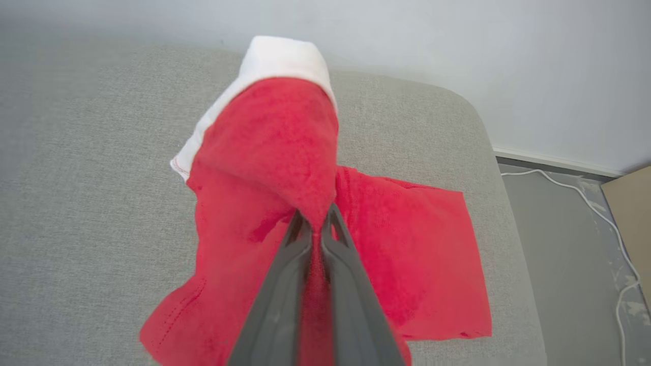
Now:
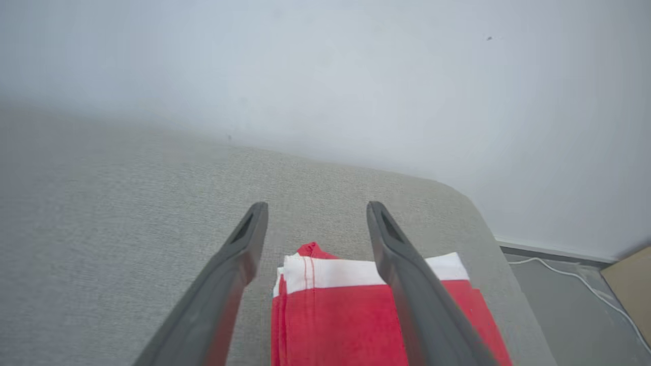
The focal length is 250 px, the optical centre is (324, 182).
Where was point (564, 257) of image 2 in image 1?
[567, 170]
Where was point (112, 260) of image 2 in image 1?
[127, 167]
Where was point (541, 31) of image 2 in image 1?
out of view
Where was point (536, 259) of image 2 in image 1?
[538, 171]
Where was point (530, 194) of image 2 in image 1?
[543, 104]
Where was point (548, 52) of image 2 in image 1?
out of view
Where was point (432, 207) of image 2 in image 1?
[432, 115]
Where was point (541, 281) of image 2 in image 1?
[538, 191]
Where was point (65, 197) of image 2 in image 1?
[71, 113]
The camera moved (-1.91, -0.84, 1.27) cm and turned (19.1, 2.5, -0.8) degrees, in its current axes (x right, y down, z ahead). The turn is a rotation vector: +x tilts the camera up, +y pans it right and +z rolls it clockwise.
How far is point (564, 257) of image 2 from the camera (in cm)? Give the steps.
In image 1: (567, 170)
Lens distortion: too large to triangulate
Estimated depth ≈ 80.5 cm
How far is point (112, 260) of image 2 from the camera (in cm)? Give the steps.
In image 1: (127, 167)
Lens distortion: too large to triangulate
Estimated depth ≈ 20.8 cm
